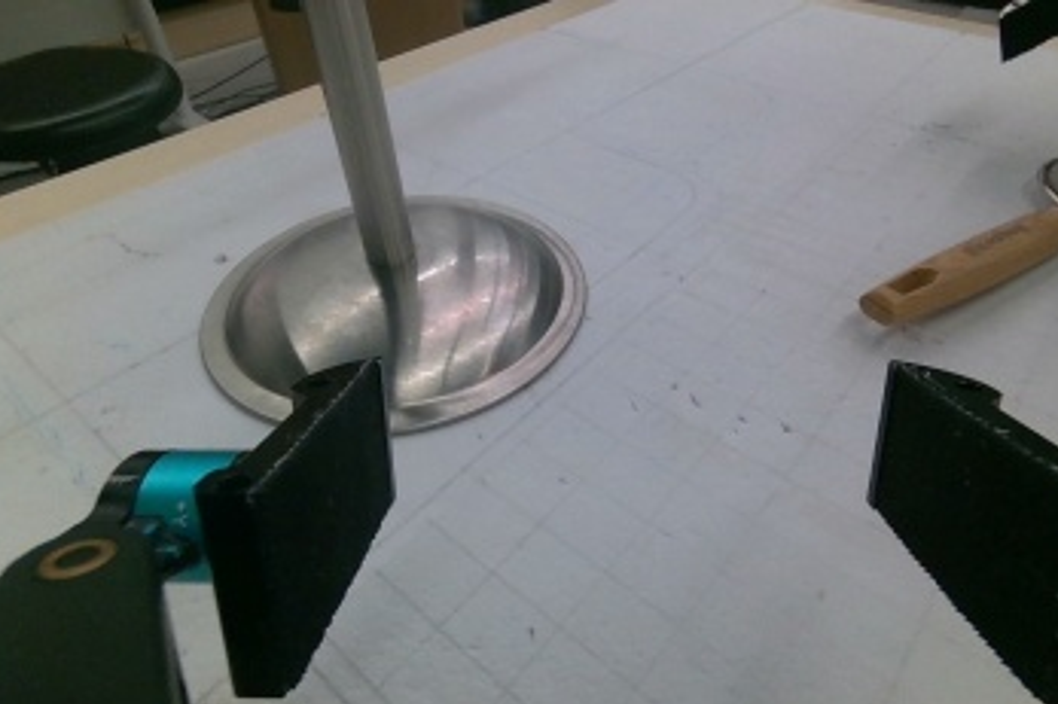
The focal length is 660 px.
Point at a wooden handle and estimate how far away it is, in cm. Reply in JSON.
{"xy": [1016, 245], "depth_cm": 26.0}
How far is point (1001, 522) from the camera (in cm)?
7.6
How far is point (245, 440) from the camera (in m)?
0.212
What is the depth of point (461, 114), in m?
0.393
